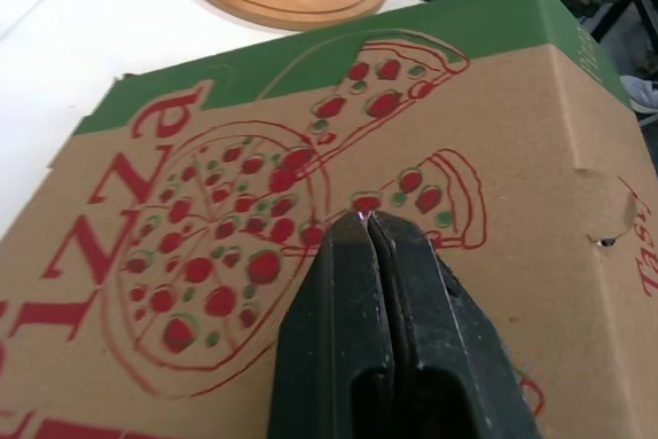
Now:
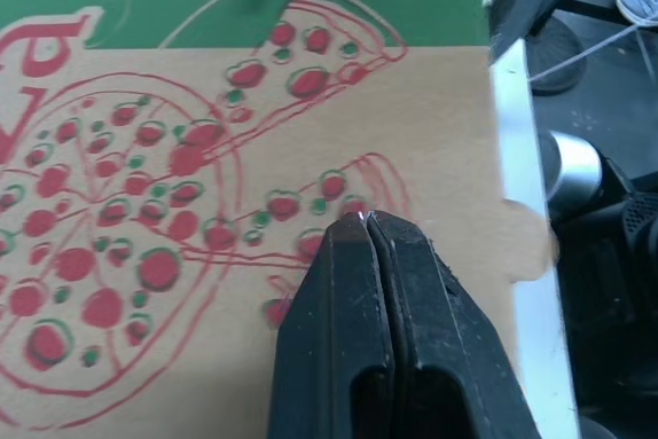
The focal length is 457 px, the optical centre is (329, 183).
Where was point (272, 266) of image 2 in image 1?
hidden
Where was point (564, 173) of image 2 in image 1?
hidden
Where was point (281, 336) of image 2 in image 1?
on the gripper
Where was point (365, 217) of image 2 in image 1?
on the gripper
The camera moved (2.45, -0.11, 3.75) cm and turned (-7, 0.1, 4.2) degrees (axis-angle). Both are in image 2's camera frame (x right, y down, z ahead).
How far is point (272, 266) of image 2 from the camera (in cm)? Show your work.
Match in image 1: hidden, so can't triangulate
Depth ≈ 10.4 cm
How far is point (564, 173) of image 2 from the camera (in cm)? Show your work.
Match in image 1: hidden, so can't triangulate
Depth ≈ 33.9 cm
